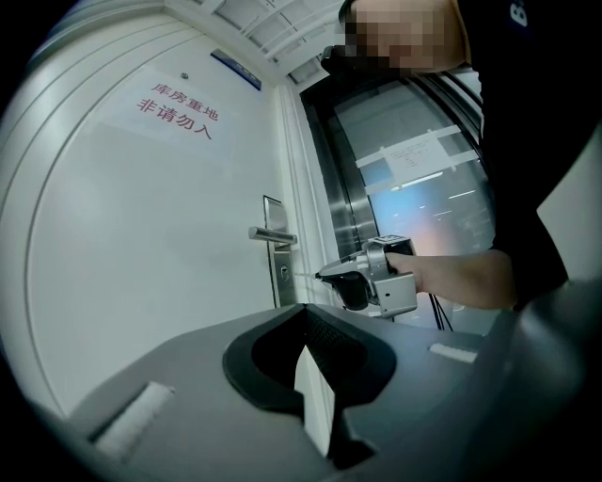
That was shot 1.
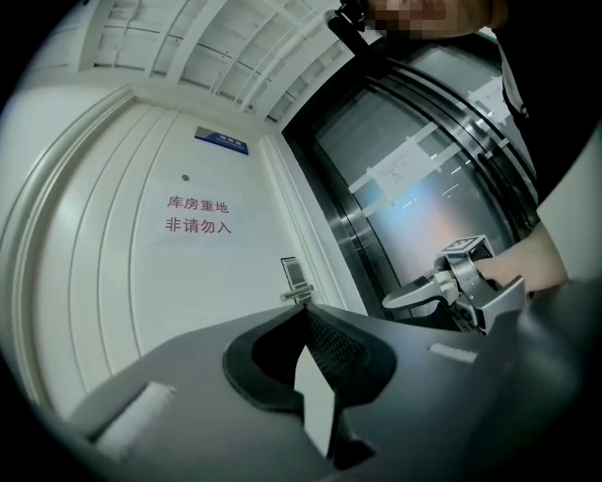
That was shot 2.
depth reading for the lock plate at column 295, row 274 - 20 in
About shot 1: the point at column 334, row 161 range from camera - 28 in
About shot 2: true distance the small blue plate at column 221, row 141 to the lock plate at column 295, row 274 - 29 in
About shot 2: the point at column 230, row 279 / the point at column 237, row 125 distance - 37 in
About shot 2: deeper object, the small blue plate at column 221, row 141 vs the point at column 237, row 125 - The point at column 237, row 125
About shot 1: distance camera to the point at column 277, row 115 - 21 in
